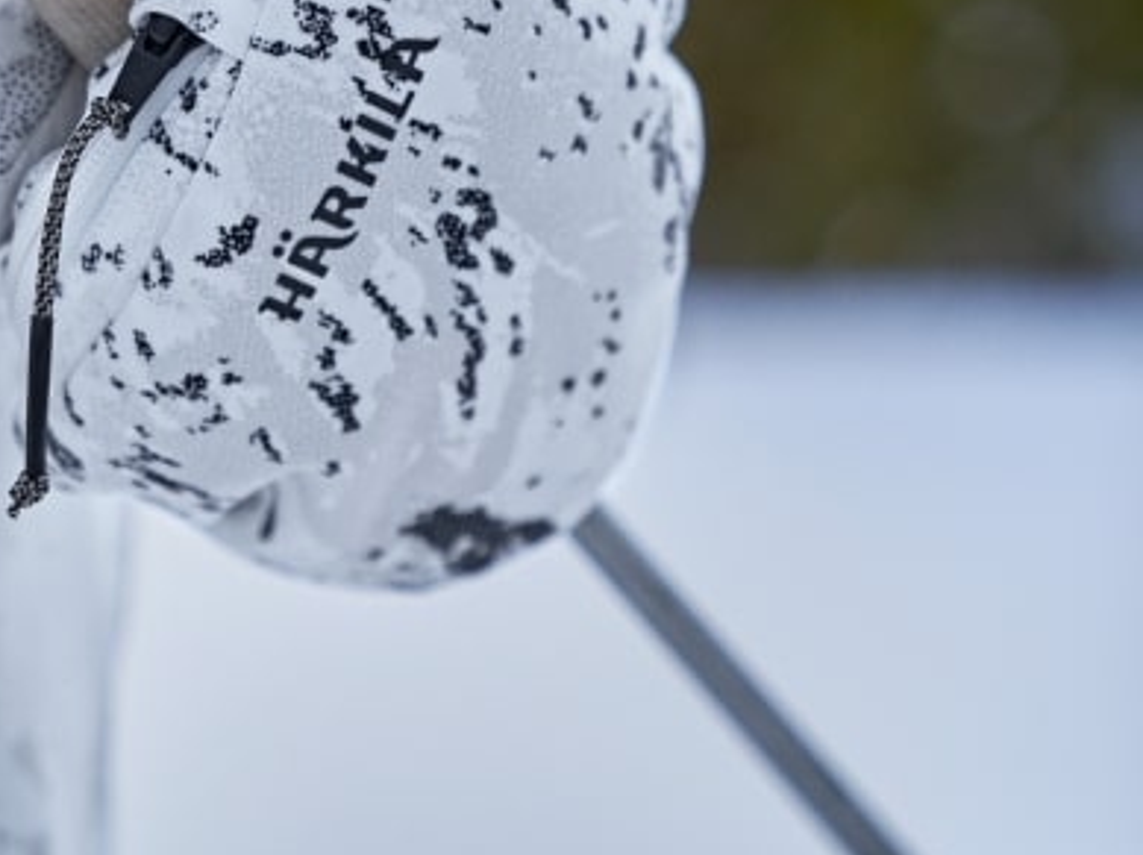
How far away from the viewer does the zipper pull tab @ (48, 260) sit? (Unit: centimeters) Maybe 60.7 cm.
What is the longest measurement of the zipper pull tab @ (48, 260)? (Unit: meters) 0.099 m, roughly.
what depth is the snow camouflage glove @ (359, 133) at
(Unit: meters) Its depth is about 0.604 m.
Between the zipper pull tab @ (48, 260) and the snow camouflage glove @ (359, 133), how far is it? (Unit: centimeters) That's roughly 6.3 cm.
